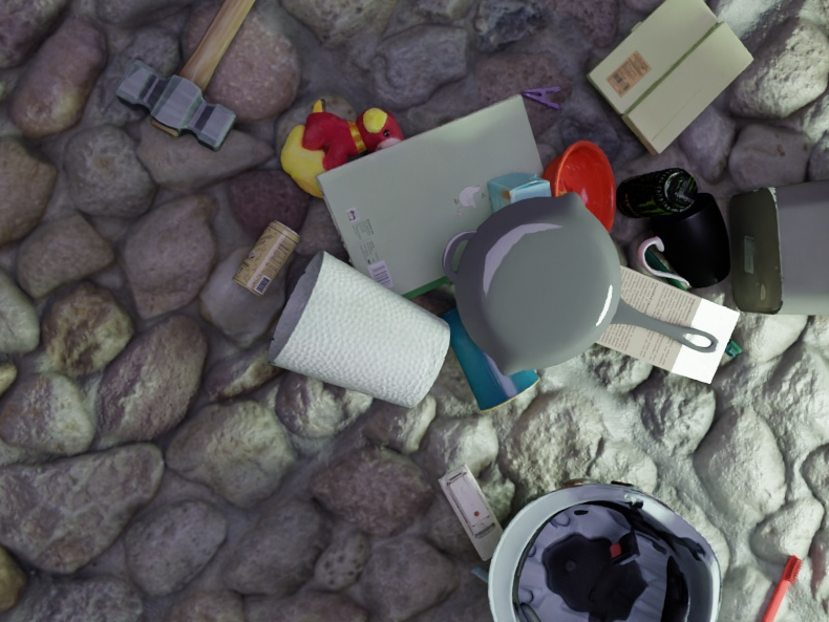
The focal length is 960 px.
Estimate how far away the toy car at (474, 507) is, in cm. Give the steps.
Opposite edges: (448, 471), (493, 554)
Actual size across the view ≈ 11.0 cm
Size in pixels = √((493 − 448)² + (554 − 471)²) = 94 px
Depth = focal length × actual size / size in pixels = 960 × 11.0 / 94 = 112.3 cm
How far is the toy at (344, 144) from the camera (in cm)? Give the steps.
Opposite edges: (291, 178), (385, 110)
Actual size across the view ≈ 13.0 cm
Size in pixels = √((385 − 291)² + (178 − 110)²) = 116 px
Depth = focal length × actual size / size in pixels = 960 × 13.0 / 116 = 107.6 cm
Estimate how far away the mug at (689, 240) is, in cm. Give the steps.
Opposite edges: (678, 212), (716, 284)
Actual size across the view ≈ 10.0 cm
Size in pixels = √((716 − 678)² + (284 − 212)²) = 81 px
Depth = focal length × actual size / size in pixels = 960 × 10.0 / 81 = 118.5 cm
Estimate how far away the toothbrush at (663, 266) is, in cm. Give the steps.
Opposite edges: (646, 248), (737, 357)
Actual size across the view ≈ 18.0 cm
Size in pixels = √((737 − 646)² + (357 − 248)²) = 142 px
Depth = focal length × actual size / size in pixels = 960 × 18.0 / 142 = 121.7 cm
